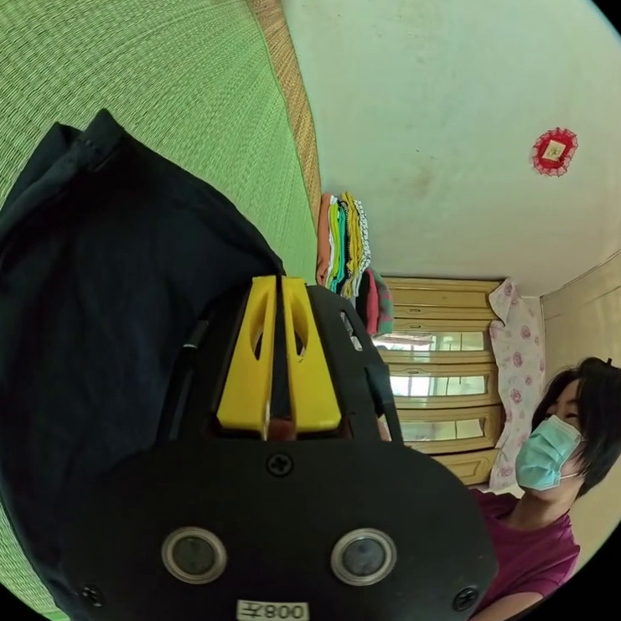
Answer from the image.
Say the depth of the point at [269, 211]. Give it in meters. 0.411m.
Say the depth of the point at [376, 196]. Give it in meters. 1.165m.
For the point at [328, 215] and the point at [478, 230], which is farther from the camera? The point at [478, 230].
